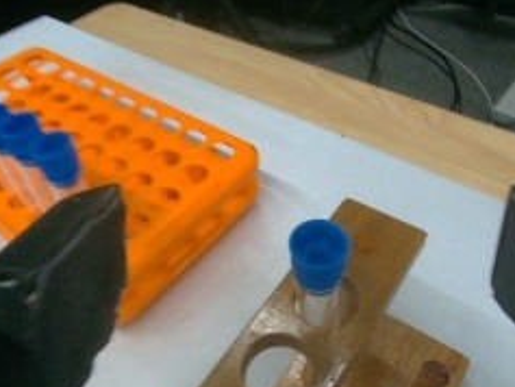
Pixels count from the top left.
[request] What's the range from the camera to the orange rack located at column 181, row 166?
[reply] 0.269 m
[request] Can you measure the orange rack located at column 181, row 166 to the blue cap located at column 318, row 240?
[reply] 0.152 m
[request] Jaw opening for the blue cap located at column 318, row 240?
[reply] 0.015 m
